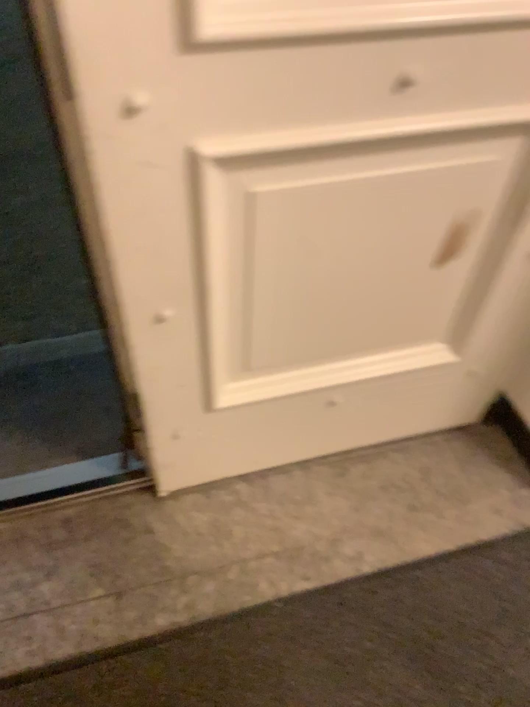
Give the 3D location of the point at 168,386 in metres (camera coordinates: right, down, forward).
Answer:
(-0.18, 0.08, 1.11)

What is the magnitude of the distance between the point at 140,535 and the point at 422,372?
0.75 metres

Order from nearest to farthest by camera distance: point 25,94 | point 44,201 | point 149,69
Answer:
point 149,69
point 44,201
point 25,94

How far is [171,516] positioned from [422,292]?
0.77 meters

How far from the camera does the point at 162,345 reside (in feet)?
3.34

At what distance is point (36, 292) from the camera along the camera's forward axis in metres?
2.06

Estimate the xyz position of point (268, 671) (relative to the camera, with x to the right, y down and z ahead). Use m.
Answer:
(0.01, 0.64, 1.15)

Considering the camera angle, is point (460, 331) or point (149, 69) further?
point (460, 331)

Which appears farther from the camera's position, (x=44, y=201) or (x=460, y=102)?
(x=44, y=201)

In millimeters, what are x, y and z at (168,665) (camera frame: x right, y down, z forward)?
(-189, 633, 1147)

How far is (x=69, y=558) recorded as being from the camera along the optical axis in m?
1.29

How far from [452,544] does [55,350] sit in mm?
1215

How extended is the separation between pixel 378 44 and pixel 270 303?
1.49ft

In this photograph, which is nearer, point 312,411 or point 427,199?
point 427,199

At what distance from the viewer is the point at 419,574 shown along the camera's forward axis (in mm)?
1294

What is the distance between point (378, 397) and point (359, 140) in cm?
69

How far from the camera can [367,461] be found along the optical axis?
1489 mm

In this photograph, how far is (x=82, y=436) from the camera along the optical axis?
1.48 m

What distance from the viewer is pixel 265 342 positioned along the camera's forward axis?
1.11 meters

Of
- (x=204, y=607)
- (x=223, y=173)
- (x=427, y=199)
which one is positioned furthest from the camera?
(x=204, y=607)

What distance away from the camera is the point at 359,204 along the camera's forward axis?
922 millimetres

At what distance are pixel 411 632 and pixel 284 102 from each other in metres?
1.06

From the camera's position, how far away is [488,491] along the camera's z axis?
4.75ft
